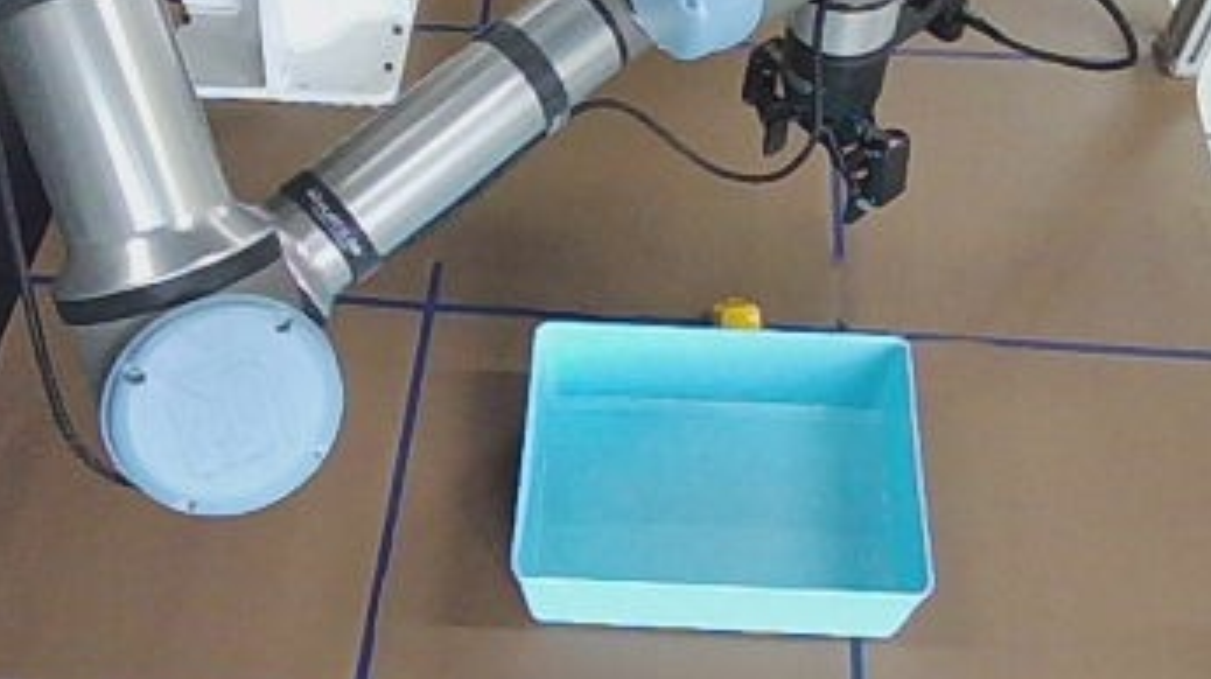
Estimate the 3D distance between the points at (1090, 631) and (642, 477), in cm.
39.3
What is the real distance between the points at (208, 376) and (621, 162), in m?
0.793
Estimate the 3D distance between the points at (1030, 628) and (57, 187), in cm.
81.7
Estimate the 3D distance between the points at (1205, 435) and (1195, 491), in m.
0.061
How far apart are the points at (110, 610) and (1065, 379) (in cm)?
87.5
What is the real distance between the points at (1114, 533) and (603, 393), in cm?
46.3
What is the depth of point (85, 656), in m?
1.054
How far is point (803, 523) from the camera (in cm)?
111.6
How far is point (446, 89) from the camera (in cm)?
83.0
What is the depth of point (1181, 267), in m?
1.281
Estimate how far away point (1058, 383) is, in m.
1.208
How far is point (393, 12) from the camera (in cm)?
146.8
